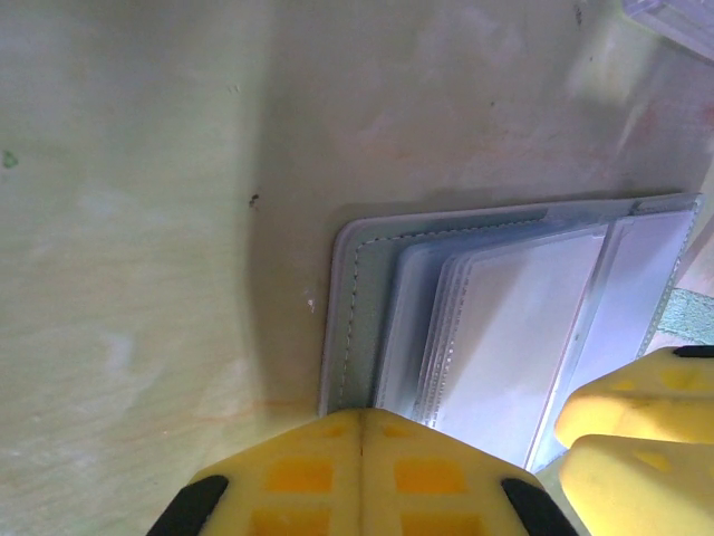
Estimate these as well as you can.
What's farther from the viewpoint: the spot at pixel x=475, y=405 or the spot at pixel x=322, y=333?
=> spot at pixel x=475, y=405
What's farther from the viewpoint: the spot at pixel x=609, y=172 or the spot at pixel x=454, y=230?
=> spot at pixel x=609, y=172
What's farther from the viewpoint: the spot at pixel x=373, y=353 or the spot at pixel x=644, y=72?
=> spot at pixel x=644, y=72
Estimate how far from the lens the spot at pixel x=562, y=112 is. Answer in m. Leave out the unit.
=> 0.100
